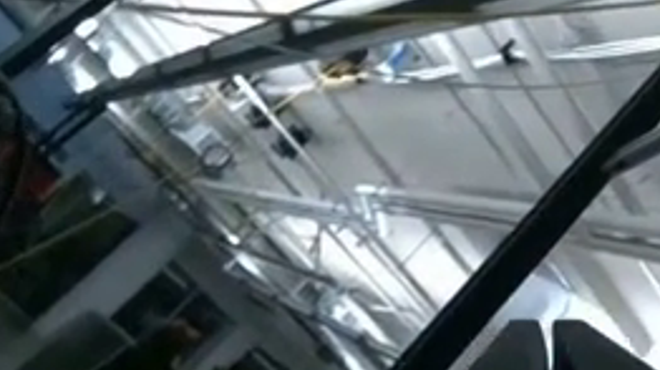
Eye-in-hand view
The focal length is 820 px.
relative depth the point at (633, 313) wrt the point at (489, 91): 0.51 m
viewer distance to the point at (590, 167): 0.74 m
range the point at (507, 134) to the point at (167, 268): 2.43 m
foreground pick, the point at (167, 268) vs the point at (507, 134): the point at (507, 134)
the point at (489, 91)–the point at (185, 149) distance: 2.52 m
